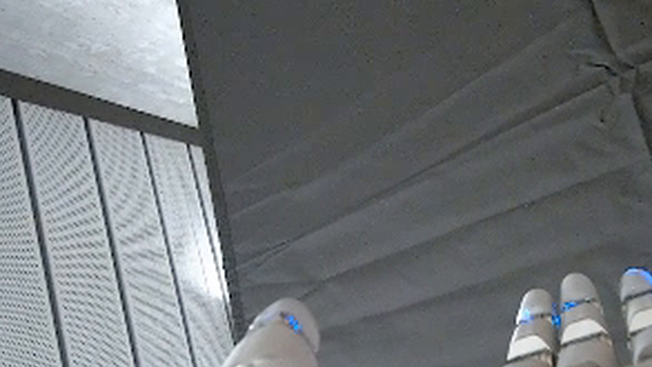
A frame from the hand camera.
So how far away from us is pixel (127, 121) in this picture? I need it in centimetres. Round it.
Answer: 196 centimetres
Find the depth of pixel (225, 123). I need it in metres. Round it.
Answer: 1.09 metres
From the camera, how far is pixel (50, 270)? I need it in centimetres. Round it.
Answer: 155 centimetres
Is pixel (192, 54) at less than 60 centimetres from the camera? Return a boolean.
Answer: false
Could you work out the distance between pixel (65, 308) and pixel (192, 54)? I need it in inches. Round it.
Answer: 31 inches
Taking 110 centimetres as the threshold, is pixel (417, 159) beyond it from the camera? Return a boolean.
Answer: false
